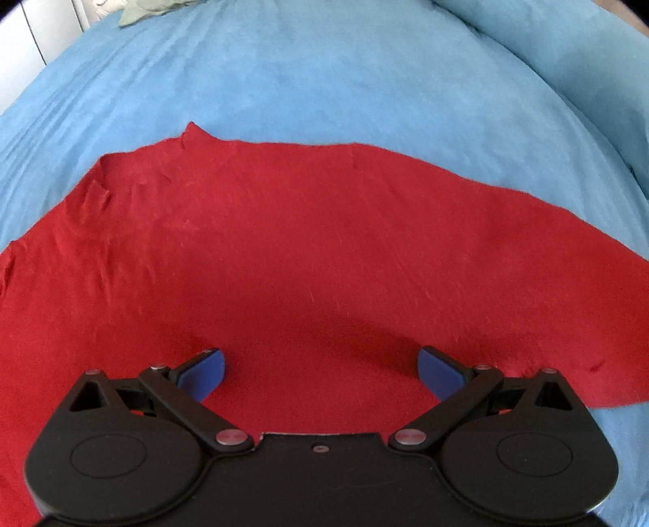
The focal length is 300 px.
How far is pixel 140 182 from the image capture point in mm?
179

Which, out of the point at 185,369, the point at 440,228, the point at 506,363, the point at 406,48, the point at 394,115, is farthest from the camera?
the point at 406,48

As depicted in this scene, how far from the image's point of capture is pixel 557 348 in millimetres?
126

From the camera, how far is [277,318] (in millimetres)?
140

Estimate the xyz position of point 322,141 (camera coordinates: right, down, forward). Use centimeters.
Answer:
(0.0, -9.8, 19.3)

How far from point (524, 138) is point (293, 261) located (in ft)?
0.76

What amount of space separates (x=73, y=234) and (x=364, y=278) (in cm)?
20.9

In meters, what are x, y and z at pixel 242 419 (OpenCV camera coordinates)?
(-0.036, 0.061, 0.123)

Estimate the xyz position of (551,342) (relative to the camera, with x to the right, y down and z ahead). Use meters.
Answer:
(0.126, 0.033, 0.128)

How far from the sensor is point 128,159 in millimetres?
191

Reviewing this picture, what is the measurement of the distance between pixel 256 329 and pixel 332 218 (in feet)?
0.24

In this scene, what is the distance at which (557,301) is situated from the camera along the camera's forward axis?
0.14 metres

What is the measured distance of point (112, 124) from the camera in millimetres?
230

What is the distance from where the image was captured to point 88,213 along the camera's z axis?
171 millimetres

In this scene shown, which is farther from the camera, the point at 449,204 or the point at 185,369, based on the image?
the point at 449,204

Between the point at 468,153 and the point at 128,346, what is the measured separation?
0.25m

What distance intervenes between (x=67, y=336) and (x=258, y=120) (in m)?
0.21

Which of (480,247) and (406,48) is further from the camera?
(406,48)

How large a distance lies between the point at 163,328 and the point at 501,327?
174 millimetres

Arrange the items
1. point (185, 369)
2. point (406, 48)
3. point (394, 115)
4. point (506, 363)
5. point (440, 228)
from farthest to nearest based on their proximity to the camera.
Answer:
1. point (406, 48)
2. point (394, 115)
3. point (440, 228)
4. point (506, 363)
5. point (185, 369)

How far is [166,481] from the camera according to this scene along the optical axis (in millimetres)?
43

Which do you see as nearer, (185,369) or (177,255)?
(185,369)

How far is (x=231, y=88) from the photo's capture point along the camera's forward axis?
0.766 feet
